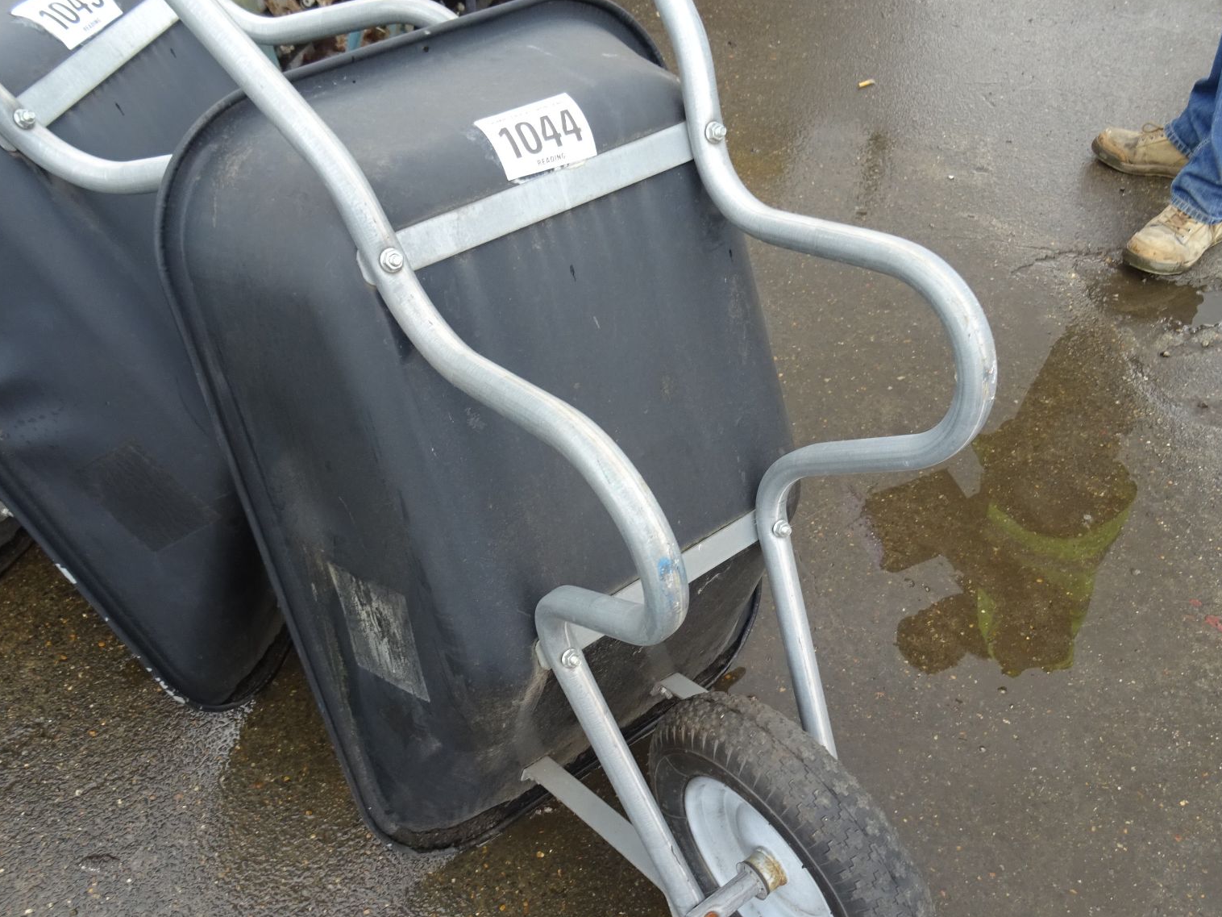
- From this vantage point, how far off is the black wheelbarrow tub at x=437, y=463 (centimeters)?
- roughly 110.5 centimeters
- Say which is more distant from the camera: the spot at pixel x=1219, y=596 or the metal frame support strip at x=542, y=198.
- the spot at pixel x=1219, y=596
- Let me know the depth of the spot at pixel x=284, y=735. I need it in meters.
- roughly 1.771 meters
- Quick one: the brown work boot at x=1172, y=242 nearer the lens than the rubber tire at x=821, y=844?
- no
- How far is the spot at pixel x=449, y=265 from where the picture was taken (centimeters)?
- roughly 108.5 centimeters
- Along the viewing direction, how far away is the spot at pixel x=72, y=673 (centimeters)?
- roughly 184.7 centimeters
